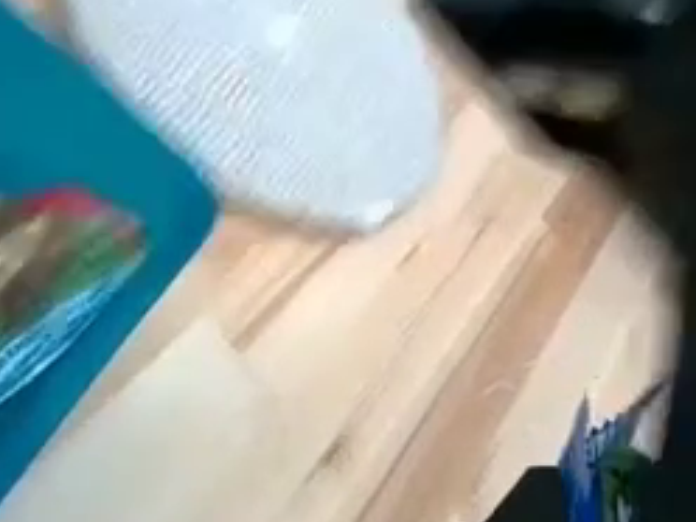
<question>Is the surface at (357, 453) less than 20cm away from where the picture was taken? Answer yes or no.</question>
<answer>No.</answer>
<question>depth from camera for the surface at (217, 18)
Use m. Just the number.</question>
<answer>0.421</answer>
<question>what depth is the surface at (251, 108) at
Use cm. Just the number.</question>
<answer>41.0</answer>
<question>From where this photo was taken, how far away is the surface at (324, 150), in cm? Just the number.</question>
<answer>42.5</answer>
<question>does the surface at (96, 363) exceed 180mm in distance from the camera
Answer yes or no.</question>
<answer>Yes.</answer>
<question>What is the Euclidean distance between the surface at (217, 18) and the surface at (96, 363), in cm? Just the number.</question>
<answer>20.4</answer>
